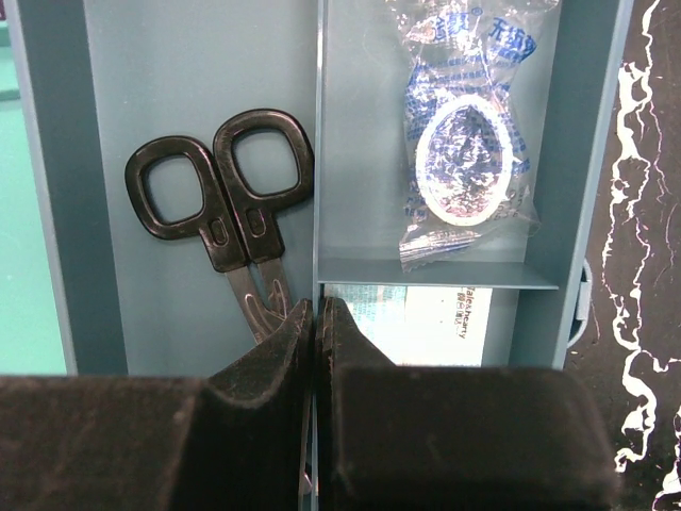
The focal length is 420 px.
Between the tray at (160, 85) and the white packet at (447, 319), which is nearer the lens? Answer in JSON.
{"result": "tray"}
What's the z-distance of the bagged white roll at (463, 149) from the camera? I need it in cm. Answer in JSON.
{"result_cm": 12.5}
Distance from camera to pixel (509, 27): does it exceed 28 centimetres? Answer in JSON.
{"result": false}
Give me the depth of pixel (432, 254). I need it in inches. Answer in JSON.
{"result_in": 5.4}
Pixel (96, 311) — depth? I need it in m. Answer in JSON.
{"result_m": 0.135}
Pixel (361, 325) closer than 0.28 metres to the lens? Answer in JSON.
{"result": true}
